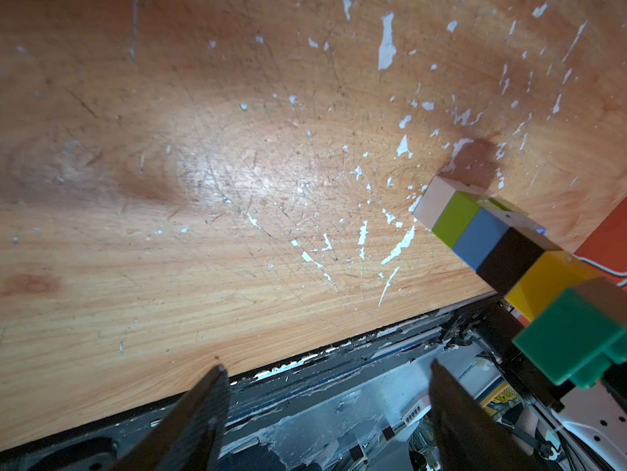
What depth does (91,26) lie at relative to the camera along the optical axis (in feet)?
0.248

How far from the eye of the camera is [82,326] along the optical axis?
0.435 ft

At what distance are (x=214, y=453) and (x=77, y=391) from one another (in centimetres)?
12.1

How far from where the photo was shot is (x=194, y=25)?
3.31 inches

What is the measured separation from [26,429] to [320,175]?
0.209 m

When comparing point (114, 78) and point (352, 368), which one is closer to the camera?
point (114, 78)

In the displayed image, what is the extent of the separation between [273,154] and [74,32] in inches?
2.72

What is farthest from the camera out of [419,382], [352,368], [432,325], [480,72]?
[419,382]

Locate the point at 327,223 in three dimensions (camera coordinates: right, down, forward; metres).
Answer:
(0.009, -0.007, 0.162)

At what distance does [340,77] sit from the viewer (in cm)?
11.3

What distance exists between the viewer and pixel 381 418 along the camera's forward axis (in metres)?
0.613

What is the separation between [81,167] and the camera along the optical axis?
9.4 cm

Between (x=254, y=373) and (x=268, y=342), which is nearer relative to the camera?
(x=268, y=342)

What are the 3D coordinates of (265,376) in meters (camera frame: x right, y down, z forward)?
(-0.043, 0.120, 0.247)

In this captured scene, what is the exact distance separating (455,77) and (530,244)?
0.306 ft

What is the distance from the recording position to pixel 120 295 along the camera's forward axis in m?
0.131

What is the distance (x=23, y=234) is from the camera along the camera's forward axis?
0.100 m
